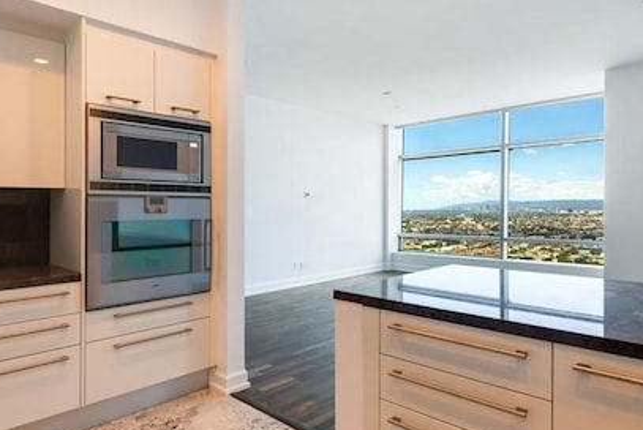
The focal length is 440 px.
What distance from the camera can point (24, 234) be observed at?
2754 millimetres

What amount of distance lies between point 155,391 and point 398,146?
7117mm

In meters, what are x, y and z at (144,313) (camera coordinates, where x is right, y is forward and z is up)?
(-1.05, 2.62, -0.60)

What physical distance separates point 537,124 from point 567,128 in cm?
44

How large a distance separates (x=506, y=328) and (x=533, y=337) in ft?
0.25

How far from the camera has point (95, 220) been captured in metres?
2.45

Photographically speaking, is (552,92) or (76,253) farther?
(552,92)

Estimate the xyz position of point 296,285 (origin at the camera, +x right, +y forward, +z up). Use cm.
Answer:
(-39, 691, -113)

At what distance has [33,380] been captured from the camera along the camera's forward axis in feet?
7.20

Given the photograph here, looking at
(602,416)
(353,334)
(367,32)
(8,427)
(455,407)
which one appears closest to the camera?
(602,416)

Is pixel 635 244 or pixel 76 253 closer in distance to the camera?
pixel 76 253

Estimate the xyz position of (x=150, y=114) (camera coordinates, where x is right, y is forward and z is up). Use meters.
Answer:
(-1.00, 2.70, 0.57)

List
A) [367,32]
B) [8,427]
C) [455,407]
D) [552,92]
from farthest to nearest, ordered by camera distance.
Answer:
[552,92] > [367,32] > [8,427] > [455,407]

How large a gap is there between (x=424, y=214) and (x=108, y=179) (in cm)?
680

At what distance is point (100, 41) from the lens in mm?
2560

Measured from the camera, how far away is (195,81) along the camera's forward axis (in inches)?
116

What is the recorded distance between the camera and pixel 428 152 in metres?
8.49

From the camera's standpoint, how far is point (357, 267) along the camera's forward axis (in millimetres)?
8148

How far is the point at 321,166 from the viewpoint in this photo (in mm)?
7472

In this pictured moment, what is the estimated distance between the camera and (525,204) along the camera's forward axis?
7235 millimetres

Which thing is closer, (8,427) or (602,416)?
(602,416)

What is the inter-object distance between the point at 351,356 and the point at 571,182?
636 centimetres

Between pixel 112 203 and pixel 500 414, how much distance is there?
86.4 inches
